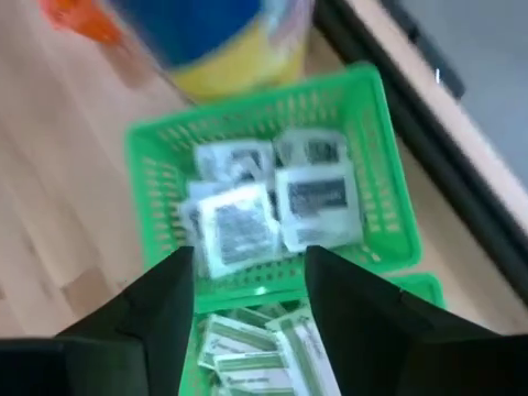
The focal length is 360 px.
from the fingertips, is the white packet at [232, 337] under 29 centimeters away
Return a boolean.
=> True
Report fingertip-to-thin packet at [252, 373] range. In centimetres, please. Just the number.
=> 13.8
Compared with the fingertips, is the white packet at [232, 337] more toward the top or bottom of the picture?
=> Bottom
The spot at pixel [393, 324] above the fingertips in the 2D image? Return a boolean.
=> False
